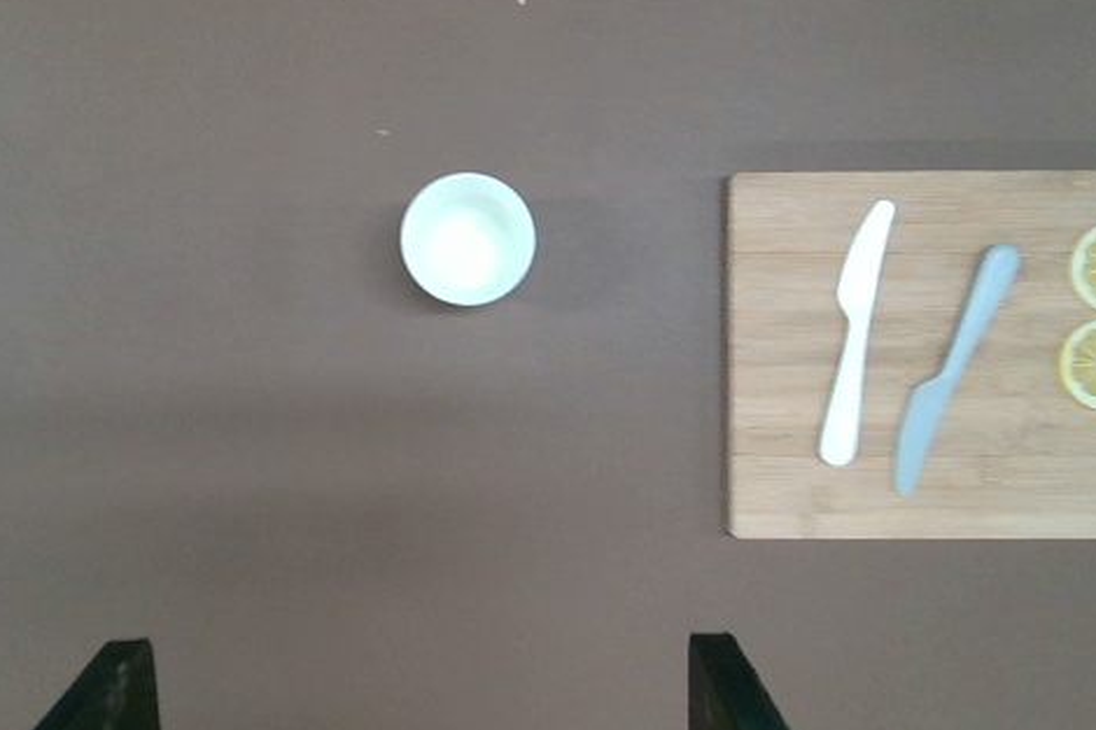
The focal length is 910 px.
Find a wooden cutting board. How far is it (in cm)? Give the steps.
Location: (1022, 465)
Edge pixels: (973, 173), (973, 535)
Apparent size = 535 - 173 = 362 px
Physical size ~ 23.4 cm
Depth = focal length * physical size / apparent size = 910 * 23.4 / 362 = 58.8 cm
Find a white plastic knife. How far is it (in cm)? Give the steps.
Location: (1001, 260)
Edge pixels: (895, 480), (1006, 246)
Apparent size = sqrt((1006 - 895)**2 + (480 - 246)**2) = 259 px
Physical size ~ 16.6 cm
Depth = focal length * physical size / apparent size = 910 * 16.6 / 259 = 58.3 cm
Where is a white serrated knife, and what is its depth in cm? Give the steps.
Location: (866, 250)
Edge pixels: (832, 462), (873, 207)
Apparent size = sqrt((873 - 832)**2 + (462 - 207)**2) = 258 px
Physical size ~ 16.7 cm
Depth = focal length * physical size / apparent size = 910 * 16.7 / 258 = 58.9 cm
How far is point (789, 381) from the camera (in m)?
0.584
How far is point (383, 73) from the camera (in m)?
0.604
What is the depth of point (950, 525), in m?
0.581
